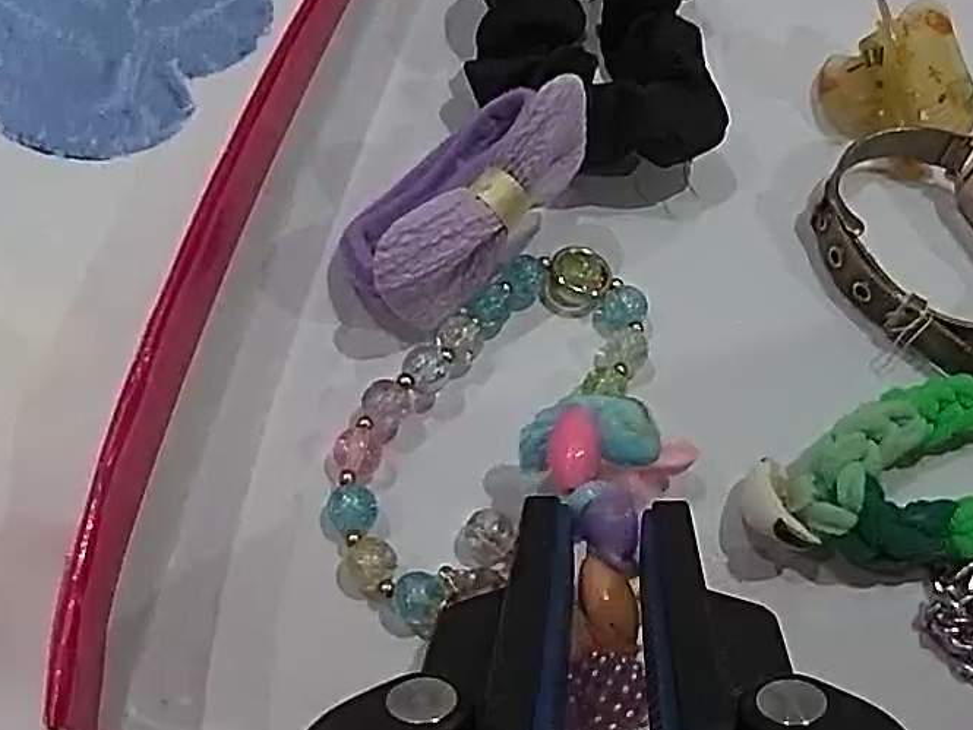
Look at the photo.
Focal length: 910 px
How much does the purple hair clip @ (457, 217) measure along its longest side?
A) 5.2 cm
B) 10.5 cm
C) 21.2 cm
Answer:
A
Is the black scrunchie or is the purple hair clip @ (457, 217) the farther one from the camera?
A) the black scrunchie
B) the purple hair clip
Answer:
A
